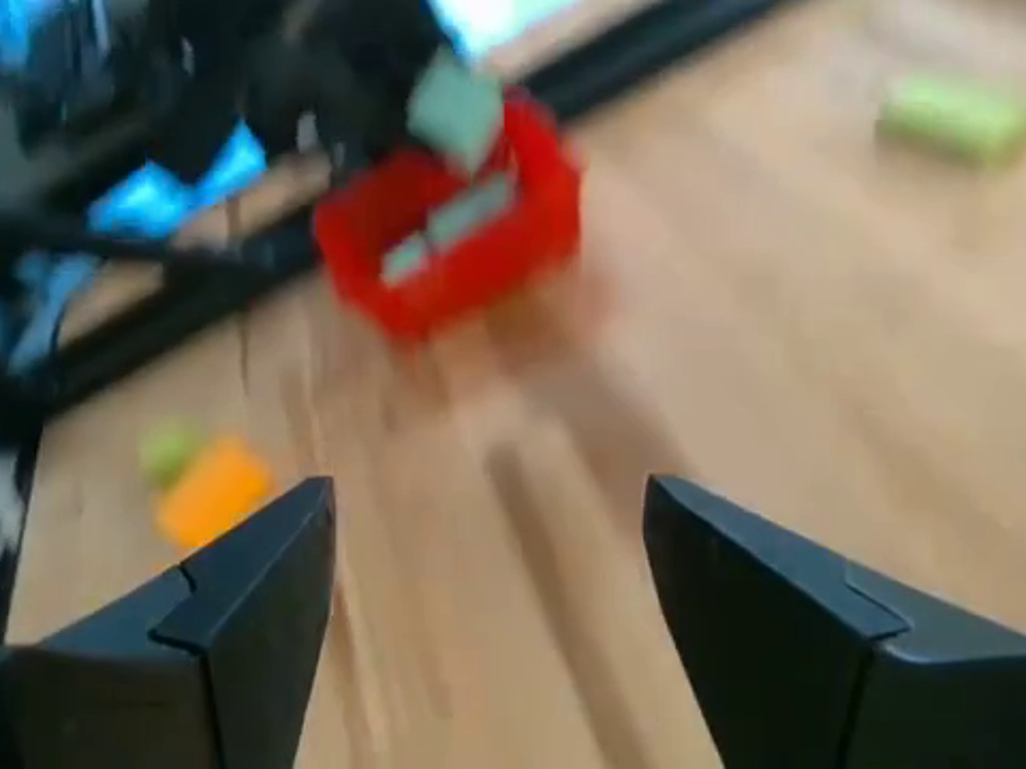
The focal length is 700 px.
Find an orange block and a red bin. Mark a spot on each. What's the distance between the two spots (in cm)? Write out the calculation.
Orange block: pixel (216, 494), depth ≈ 38.1 cm
Red bin: pixel (372, 212), depth ≈ 46.6 cm
Gap across the image ≈ 19.3 cm
Depth gap = 46.6 - 38.1 = 8.5 cm
Straight-line distance = sqrt(gap across the image^2 + depth gap^2) = sqrt(19.3^2 + 8.5^2) = 21.1 cm
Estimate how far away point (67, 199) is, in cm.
75.3
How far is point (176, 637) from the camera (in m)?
0.060
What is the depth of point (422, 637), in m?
0.311
